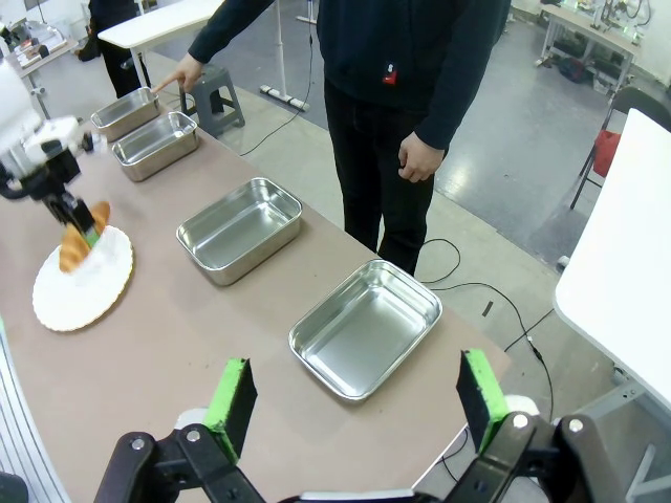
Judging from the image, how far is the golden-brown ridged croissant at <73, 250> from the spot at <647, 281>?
105.0 centimeters
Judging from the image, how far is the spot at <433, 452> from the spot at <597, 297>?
40.5 centimeters
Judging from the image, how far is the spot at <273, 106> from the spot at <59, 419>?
253.9 centimeters
